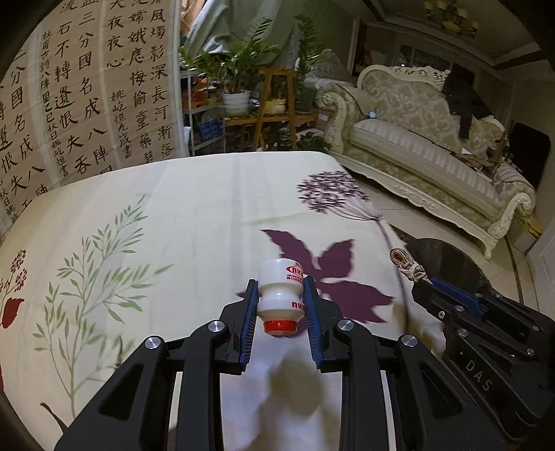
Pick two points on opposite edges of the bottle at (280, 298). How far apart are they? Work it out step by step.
Real span ≈ 4.2 cm
Opposite edges: (280, 258), (280, 335)
Span in the image = 335 - 258 = 77 px
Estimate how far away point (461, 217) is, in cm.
112.1
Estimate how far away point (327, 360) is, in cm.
6.5
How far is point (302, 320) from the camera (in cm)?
16.1
